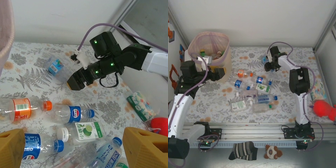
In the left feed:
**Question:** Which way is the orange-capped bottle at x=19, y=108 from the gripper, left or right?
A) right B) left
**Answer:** B

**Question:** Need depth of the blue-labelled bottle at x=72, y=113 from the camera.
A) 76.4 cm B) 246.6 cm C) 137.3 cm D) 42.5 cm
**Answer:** D

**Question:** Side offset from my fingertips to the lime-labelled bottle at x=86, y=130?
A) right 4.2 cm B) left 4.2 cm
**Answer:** A

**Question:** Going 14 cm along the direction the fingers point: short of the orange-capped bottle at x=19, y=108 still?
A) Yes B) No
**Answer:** A

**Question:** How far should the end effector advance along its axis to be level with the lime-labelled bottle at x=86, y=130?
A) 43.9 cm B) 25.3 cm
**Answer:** B

